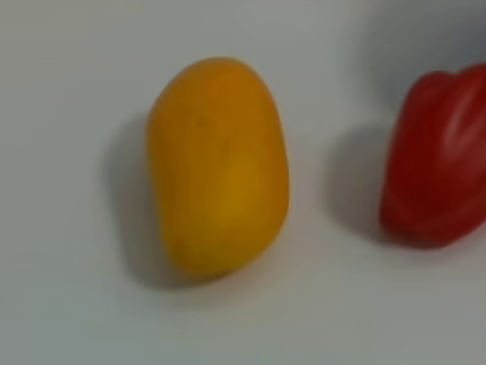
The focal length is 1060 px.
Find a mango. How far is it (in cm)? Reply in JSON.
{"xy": [213, 131], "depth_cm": 40.3}
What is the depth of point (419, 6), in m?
0.55
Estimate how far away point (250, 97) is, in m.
0.42
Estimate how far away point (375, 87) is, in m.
0.51
